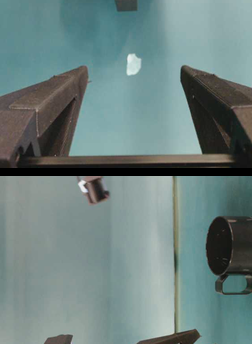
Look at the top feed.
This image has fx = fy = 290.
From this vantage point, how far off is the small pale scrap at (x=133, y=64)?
~24.1 cm

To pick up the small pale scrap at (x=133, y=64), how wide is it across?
~1.2 cm

